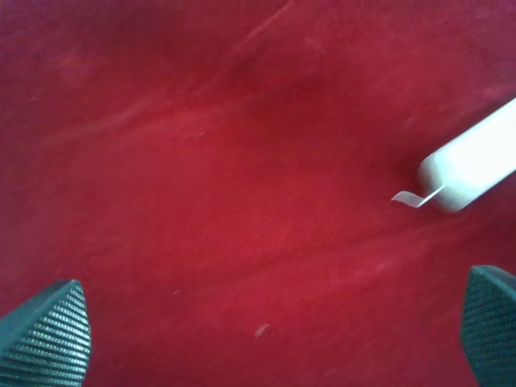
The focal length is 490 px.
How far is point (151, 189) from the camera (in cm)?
38.5
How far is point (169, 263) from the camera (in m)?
0.36
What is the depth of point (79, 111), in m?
0.41
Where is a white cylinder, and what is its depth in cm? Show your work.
Position in the image: (476, 160)
Edge pixels: (450, 141), (485, 193)
Size in the image = sqrt((485 - 450)^2 + (193 - 141)^2) = 63 px
Actual size ≈ 4.9 cm
Depth = focal length * actual size / size in the image = 490 * 4.9 / 63 = 38.1 cm
